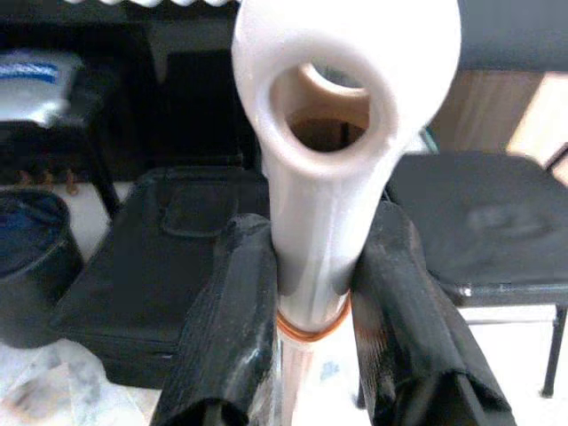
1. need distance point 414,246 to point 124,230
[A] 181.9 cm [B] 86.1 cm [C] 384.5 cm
B
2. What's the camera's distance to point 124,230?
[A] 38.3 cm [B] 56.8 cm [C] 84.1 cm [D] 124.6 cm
C
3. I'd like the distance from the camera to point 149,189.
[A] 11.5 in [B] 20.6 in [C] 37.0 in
C
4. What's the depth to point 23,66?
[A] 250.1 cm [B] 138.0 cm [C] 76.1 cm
C
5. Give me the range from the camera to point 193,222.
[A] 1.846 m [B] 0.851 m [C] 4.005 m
B
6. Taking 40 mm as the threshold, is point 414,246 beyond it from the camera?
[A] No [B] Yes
B
